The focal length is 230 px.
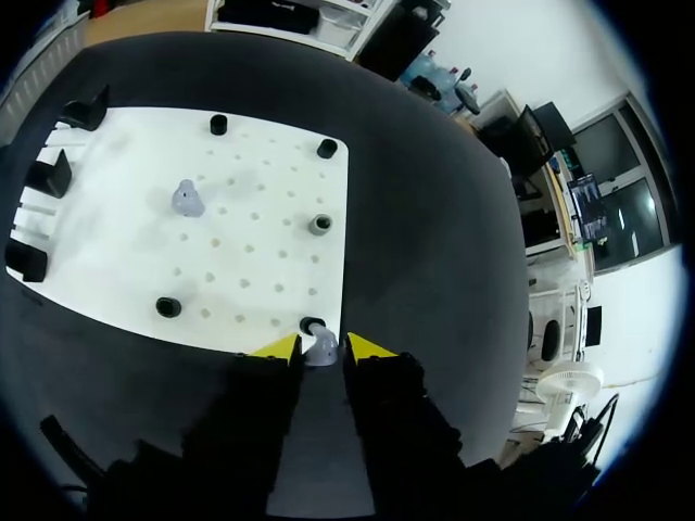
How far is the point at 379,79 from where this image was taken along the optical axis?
9.21 inches

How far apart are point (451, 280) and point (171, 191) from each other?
0.236m

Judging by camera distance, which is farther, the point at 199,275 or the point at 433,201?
the point at 433,201

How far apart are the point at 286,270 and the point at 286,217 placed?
1.31 inches

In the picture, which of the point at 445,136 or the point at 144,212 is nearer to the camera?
the point at 144,212

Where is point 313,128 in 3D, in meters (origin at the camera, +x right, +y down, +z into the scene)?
(-0.016, -0.103, 0.169)

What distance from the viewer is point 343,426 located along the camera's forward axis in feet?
0.417

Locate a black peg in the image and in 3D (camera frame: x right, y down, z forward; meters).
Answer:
[312,326], at (-0.011, 0.040, 0.121)

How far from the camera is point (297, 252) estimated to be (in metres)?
0.138

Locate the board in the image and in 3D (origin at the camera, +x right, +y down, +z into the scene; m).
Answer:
(262, 250), at (-0.041, -0.002, 0.129)

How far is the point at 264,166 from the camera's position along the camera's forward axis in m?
0.141

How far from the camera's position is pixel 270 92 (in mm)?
161

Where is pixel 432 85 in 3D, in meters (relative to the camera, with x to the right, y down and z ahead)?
(0.816, -1.374, 1.368)

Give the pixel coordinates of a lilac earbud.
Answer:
(320,345)

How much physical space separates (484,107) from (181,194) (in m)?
2.875

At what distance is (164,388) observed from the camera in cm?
8.9

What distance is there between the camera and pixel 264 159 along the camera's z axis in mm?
142

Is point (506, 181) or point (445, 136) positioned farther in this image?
point (506, 181)

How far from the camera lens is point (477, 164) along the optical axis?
0.286 metres

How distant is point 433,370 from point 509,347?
7.06 inches
